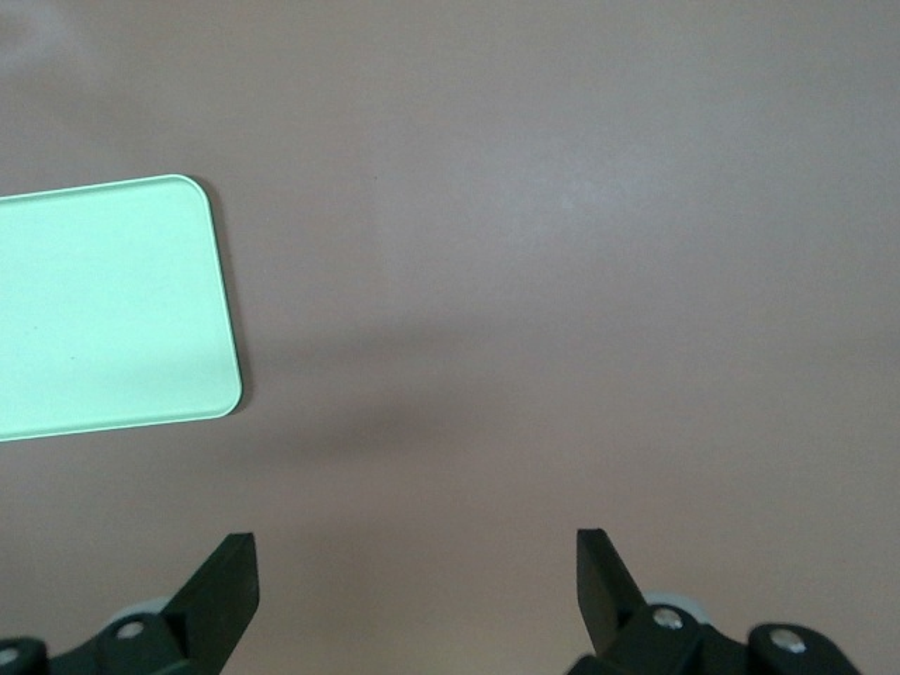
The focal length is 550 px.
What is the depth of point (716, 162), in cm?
54.6
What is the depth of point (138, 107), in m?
0.56
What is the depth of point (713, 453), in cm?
59.4
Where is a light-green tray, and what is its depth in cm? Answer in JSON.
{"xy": [117, 338], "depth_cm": 60.2}
